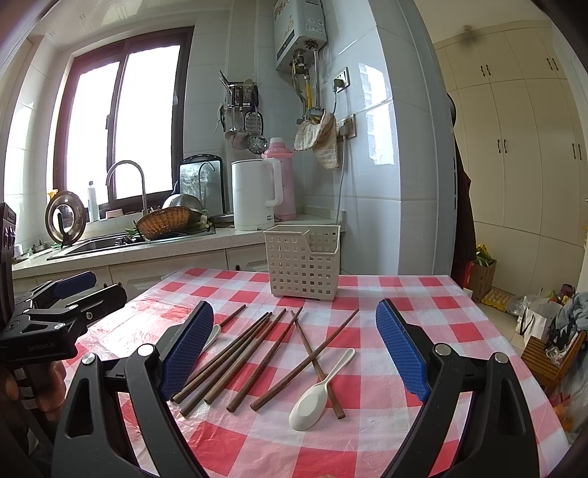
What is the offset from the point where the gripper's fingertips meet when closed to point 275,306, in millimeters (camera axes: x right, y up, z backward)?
(-41, -92, -320)

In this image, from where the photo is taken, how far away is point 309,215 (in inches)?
42.82

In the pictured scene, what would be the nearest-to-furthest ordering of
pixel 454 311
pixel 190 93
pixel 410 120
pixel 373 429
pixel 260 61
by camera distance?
pixel 373 429
pixel 454 311
pixel 410 120
pixel 260 61
pixel 190 93

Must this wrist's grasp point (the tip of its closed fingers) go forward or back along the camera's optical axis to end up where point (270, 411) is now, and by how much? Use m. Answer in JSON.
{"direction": "forward", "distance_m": 0.073}

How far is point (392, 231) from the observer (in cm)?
63.0

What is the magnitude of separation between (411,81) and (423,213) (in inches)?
17.52

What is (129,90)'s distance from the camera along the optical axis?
956mm

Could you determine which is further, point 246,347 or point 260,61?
point 260,61

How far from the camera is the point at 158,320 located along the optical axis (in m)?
0.379

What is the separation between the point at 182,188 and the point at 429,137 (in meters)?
1.175

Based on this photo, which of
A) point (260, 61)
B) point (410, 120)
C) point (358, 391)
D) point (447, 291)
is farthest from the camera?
point (260, 61)

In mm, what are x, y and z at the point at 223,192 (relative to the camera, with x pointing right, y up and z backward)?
(-388, 273, -1160)

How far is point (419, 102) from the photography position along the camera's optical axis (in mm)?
550

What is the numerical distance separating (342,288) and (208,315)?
0.446 metres

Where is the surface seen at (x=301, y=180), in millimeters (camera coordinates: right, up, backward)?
(34, 328, -1165)

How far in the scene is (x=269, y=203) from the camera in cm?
77.3

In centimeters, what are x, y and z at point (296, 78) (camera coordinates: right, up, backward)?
(0.3, 77.7, -86.6)

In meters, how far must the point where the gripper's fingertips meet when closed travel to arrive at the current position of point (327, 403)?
0.173

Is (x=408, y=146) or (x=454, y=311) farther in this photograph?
(x=408, y=146)

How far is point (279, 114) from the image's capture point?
3.407 feet

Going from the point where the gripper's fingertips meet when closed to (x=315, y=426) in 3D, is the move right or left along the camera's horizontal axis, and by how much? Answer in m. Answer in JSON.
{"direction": "right", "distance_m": 0.020}

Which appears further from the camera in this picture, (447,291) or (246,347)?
(447,291)

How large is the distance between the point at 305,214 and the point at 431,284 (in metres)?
0.754

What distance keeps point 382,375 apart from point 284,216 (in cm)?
79.1

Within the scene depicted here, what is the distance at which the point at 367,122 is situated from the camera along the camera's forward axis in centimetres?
63.9

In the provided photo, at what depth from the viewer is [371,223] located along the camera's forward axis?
2.364ft

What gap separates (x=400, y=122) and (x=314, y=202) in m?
0.614
